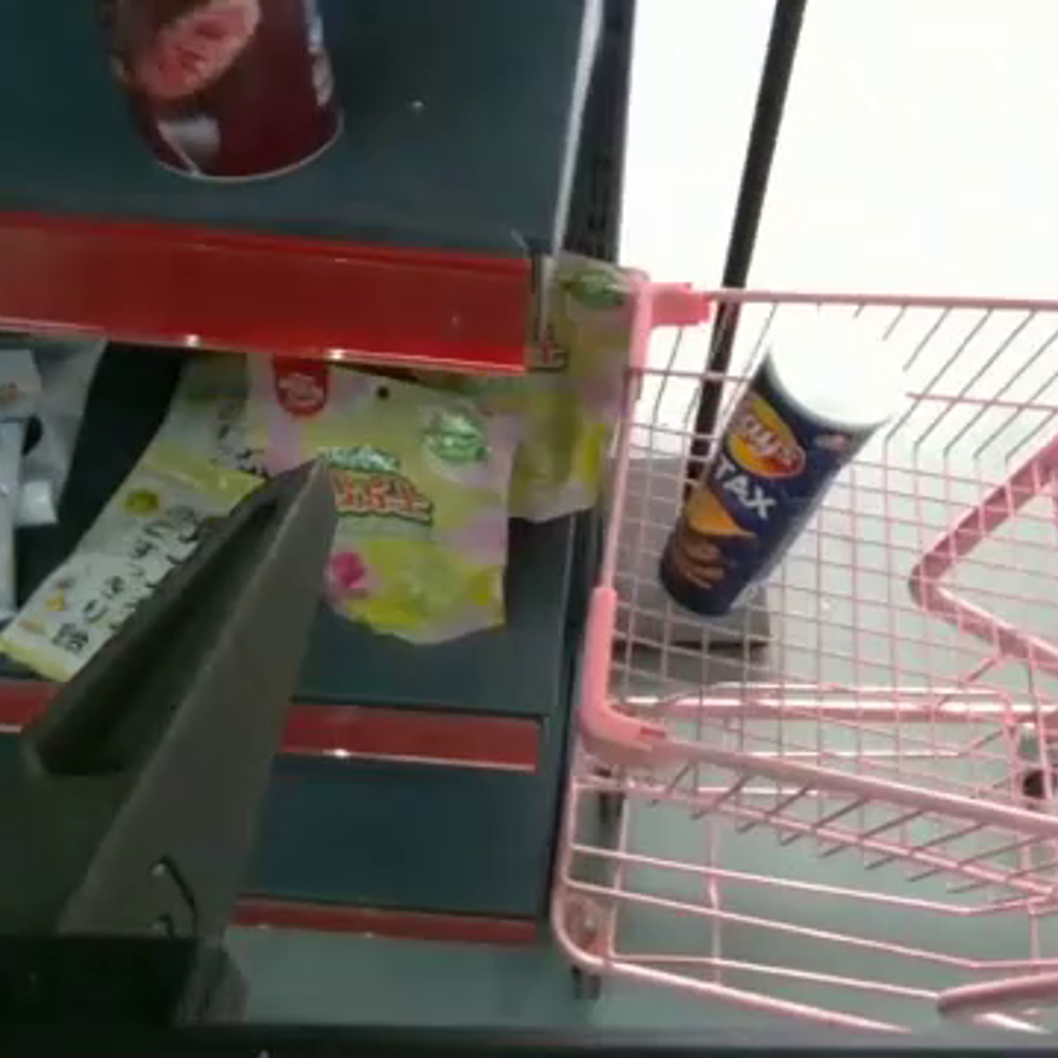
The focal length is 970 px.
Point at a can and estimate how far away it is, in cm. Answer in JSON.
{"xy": [221, 60], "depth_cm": 27.7}
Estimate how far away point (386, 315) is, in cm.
31.7
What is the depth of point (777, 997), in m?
1.046
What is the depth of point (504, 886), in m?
0.967
